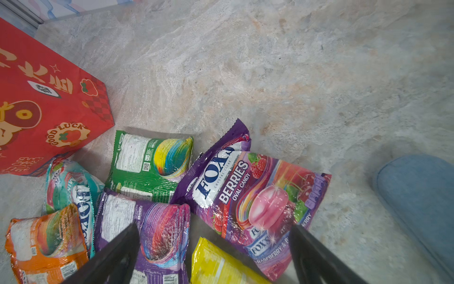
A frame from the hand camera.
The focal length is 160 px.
To line the orange packet at x=45, y=246 up horizontally with the yellow packet at x=216, y=267 in the image, which way should it not slide, left or right? Left.
Which way, right or left, would I slide the gripper in a photo edit to move it away from the purple packet at x=161, y=220? Right.
Sliding the purple packet at x=161, y=220 away from the orange packet at x=45, y=246? Push it right or left, as the camera sees it? Right.
